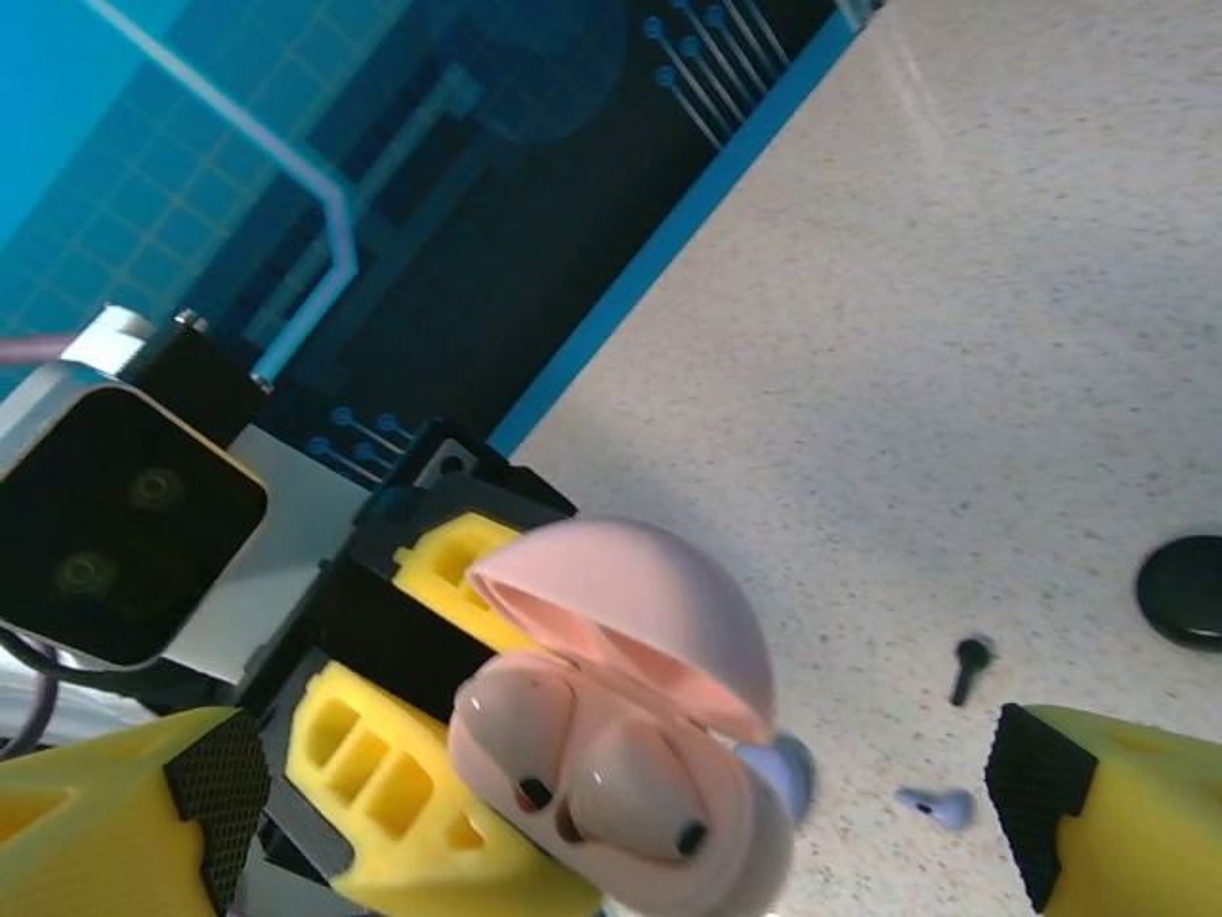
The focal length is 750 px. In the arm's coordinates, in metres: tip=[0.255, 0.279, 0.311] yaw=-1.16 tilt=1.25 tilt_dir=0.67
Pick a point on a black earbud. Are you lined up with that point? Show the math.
Black earbud: at (970, 663)
Where the gripper would land, going straight down: (624, 743)
Error right in the picture ≈ -0.015 m, after correcting for the viewing angle (in raw pixels, the point is right of the landing spot)
Error up in the picture ≈ 0.122 m
Picture right, in the arm's axes = (cos(yaw), sin(yaw)) = (cos(-1.16), sin(-1.16)) = (0.399, -0.917)
Picture up, in the arm's axes = (-sin(yaw), cos(yaw)) = (0.917, 0.399)
Move = error right * picture right + error up * picture up = -0.015 * (0.399, -0.917) + 0.122 * (0.917, 0.399) = (0.106, 0.062) m
Target = tip + move = (0.255, 0.279) + (0.106, 0.062) = (0.361, 0.341) m
Distance to move = sqrt(0.106^2 + 0.062^2) = 0.123 m
Lined up (within 0.02 m)? 0.123 >= 0.02, so no
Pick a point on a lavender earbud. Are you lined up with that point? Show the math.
Lavender earbud: at (940, 805)
Where the gripper would land, going straight down: (624, 743)
Error right in the picture ≈ -0.047 m, after correcting for the viewing angle (in raw pixels, the point is right of the landing spot)
Error up in the picture ≈ 0.065 m, after correcting for the viewing angle (in raw pixels, the point is below the landing spot)
Picture right, in the arm's axes = (cos(yaw), sin(yaw)) = (cos(-1.16), sin(-1.16)) = (0.399, -0.917)
Picture up, in the arm's axes = (-sin(yaw), cos(yaw)) = (0.917, 0.399)
Move = error right * picture right + error up * picture up = -0.047 * (0.399, -0.917) + 0.065 * (0.917, 0.399) = (0.041, 0.069) m
Target = tip + move = (0.255, 0.279) + (0.041, 0.069) = (0.296, 0.348) m
Distance to move = sqrt(0.041^2 + 0.069^2) = 0.080 m
Lined up (within 0.02 m)? 0.080 >= 0.02, so no
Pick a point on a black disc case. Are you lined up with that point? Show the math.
Black disc case: at (1184, 587)
Where the gripper would land, going straight down: (624, 743)
Error right in the picture ≈ 0.078 m
Error up in the picture ≈ 0.124 m
Picture right, in the arm's axes = (cos(yaw), sin(yaw)) = (cos(-1.16), sin(-1.16)) = (0.399, -0.917)
Picture up, in the arm's axes = (-sin(yaw), cos(yaw)) = (0.917, 0.399)
Move = error right * picture right + error up * picture up = 0.078 * (0.399, -0.917) + 0.124 * (0.917, 0.399) = (0.145, -0.022) m
Target = tip + move = (0.255, 0.279) + (0.145, -0.022) = (0.400, 0.257) m
Distance to move = sqrt(0.145^2 + (-0.022)^2) = 0.147 m
Lined up (within 0.02 m)? 0.147 >= 0.02, so no
